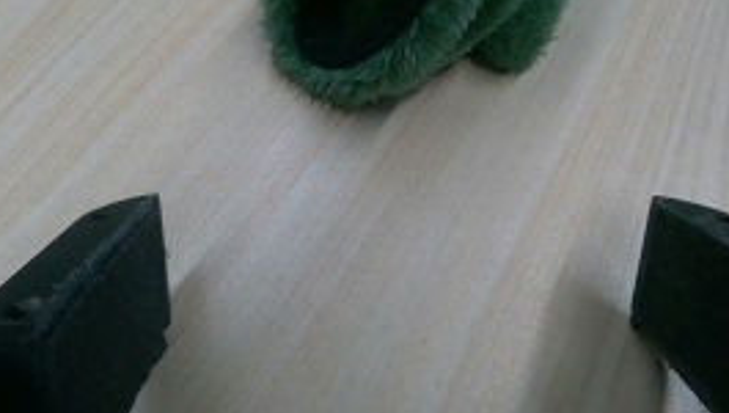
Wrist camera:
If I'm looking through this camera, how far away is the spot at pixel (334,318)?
Looks like 0.104 m.

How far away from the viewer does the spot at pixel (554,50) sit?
Close to 0.132 m.

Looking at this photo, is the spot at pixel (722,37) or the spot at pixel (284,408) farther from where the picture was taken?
It would be the spot at pixel (722,37).

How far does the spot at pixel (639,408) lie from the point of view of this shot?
0.098 m from the camera.

